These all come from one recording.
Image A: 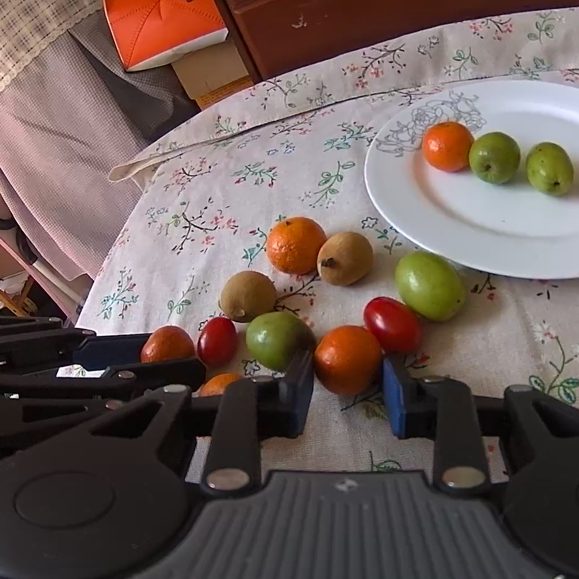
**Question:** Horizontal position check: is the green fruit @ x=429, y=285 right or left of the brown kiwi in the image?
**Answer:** right

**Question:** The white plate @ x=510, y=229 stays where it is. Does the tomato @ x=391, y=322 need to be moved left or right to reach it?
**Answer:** right

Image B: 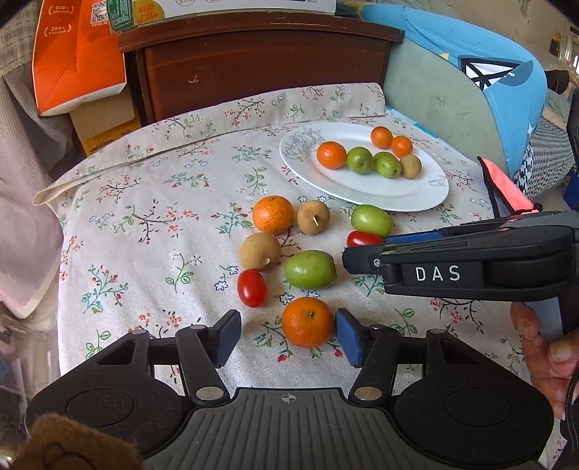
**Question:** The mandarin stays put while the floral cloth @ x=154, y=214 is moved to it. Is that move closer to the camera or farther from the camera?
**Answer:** closer

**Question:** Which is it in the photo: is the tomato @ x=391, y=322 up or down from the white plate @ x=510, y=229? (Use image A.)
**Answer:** down

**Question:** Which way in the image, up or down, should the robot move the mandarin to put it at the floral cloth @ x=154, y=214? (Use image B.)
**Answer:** up

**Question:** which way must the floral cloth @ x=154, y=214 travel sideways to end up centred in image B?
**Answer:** right

